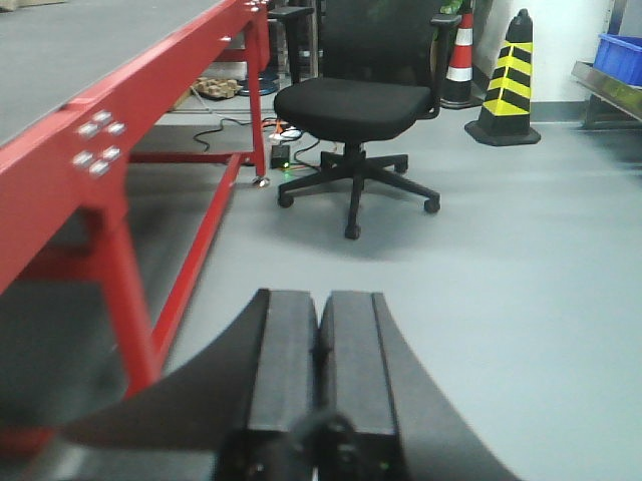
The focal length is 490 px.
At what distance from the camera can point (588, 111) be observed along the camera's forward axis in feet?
8.524

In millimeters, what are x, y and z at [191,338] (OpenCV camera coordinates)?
(-317, 326, 1345)

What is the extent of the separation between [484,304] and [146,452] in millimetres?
1495

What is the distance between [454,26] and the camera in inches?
62.68

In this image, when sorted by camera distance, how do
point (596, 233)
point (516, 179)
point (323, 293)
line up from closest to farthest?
point (323, 293) → point (596, 233) → point (516, 179)

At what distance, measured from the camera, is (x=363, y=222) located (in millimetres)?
1852

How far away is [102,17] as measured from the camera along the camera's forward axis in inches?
48.80

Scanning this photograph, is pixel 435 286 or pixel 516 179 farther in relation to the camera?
pixel 516 179

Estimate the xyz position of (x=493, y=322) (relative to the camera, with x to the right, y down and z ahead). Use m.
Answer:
(0.507, 0.288, 1.375)

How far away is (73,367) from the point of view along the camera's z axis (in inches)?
49.16

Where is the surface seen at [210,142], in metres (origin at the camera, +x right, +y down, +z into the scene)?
(-0.501, -0.382, 2.536)

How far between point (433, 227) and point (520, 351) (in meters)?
0.617

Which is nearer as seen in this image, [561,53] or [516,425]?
[516,425]

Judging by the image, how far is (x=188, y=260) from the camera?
1403 mm

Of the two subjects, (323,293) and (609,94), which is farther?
(609,94)

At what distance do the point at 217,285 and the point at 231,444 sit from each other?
1506mm

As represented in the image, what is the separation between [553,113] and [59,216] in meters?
2.718

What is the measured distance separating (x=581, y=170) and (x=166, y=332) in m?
1.905

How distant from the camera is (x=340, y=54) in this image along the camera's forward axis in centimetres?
191.8

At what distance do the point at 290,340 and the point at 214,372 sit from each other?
0.061 feet

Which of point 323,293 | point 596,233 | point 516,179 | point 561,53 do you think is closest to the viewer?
point 323,293

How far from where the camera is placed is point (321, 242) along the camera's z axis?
1745mm

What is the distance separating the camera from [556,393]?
1.168 meters
